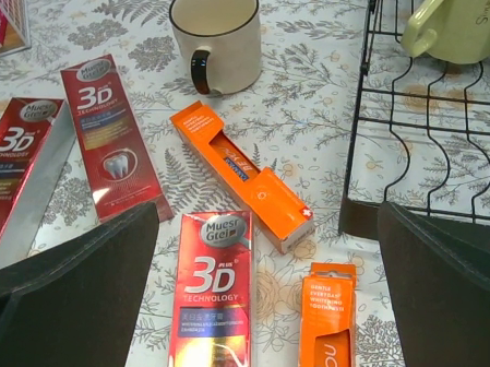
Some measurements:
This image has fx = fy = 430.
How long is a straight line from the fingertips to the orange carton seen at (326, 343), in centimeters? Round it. 19 centimeters
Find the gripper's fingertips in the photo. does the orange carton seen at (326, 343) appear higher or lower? Lower
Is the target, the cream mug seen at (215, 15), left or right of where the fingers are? Left
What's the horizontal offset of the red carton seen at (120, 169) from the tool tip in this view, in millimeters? 129 millimeters left
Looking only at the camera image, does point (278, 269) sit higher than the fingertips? No
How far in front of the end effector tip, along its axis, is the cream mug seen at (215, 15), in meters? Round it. 0.32 meters
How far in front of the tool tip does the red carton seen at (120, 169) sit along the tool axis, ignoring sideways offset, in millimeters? 149 millimeters
